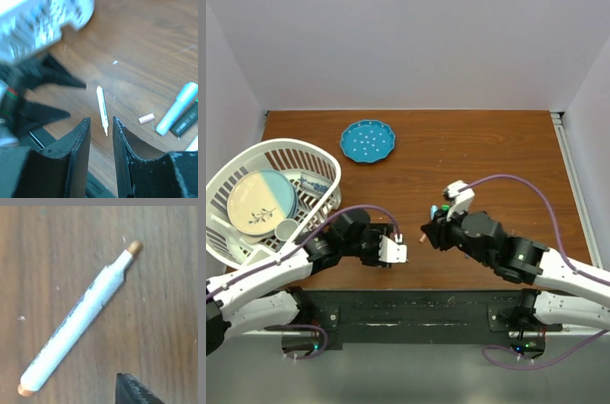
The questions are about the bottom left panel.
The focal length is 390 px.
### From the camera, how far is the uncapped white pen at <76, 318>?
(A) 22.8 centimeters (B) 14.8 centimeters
A

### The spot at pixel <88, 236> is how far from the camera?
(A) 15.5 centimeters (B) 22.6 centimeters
B

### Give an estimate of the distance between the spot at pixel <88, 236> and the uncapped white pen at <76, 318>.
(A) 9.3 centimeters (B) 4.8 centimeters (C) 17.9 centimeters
B

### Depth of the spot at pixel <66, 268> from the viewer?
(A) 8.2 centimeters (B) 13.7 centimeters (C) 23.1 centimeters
C

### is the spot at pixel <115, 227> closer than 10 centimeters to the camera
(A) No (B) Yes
A

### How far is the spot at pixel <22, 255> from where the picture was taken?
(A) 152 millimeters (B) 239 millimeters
B

